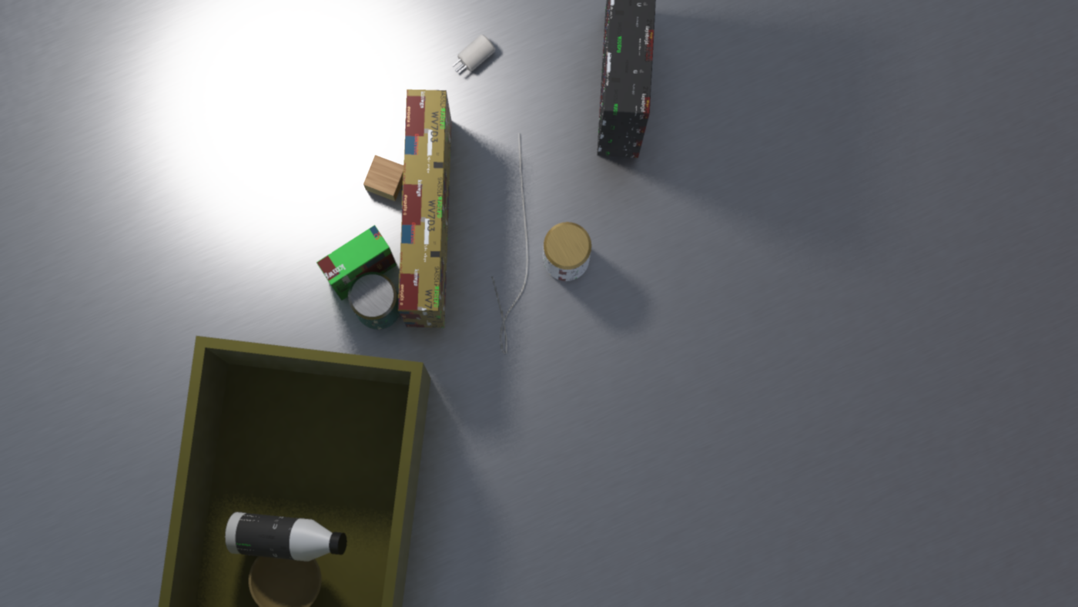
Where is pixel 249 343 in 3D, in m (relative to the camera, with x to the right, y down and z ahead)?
(-0.379, 0.052, 2.797)

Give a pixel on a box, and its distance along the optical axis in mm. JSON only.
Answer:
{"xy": [425, 209], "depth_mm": 2848}

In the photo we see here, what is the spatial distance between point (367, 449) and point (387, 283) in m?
0.25

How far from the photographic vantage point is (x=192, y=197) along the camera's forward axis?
9.987 feet

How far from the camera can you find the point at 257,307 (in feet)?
9.92

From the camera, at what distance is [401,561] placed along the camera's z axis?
9.305 feet

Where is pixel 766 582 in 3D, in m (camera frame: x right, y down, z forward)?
(0.317, 0.389, 2.978)

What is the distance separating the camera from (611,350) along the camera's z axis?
9.904ft

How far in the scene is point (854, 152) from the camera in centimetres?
305.6

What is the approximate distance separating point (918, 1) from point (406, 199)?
2.683ft

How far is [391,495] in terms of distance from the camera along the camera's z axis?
2989mm

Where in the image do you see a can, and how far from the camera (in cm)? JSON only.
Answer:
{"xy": [567, 251], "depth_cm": 291.3}

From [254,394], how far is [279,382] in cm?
4.0

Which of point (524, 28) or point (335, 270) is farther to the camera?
point (524, 28)

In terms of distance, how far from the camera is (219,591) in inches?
116.97

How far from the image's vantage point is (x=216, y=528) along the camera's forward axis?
2.98 meters

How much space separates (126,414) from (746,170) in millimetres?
944

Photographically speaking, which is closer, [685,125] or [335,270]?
[335,270]
